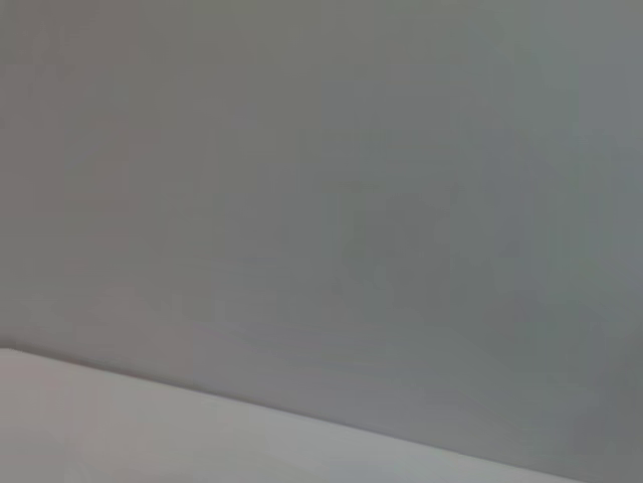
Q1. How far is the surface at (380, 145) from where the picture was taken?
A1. Roughly 346 millimetres.

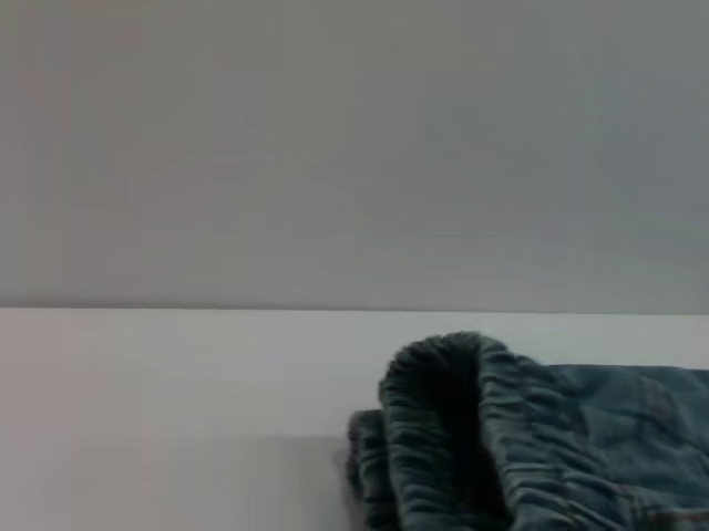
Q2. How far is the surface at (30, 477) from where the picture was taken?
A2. Roughly 291 millimetres.

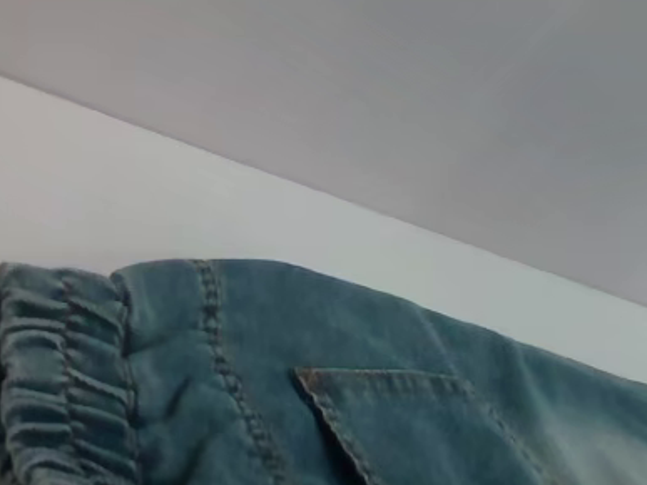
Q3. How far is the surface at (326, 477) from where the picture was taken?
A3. Roughly 339 millimetres.

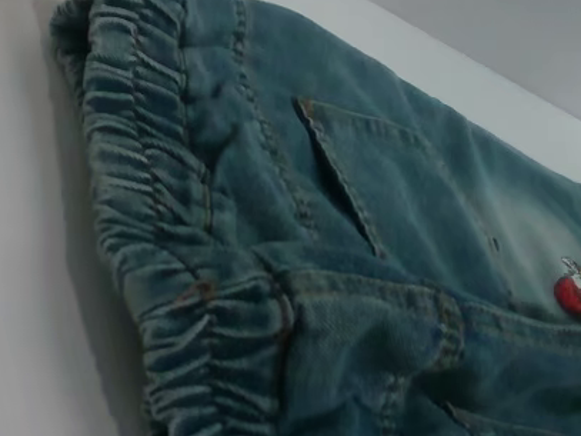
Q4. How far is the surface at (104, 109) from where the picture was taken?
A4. Roughly 282 millimetres.

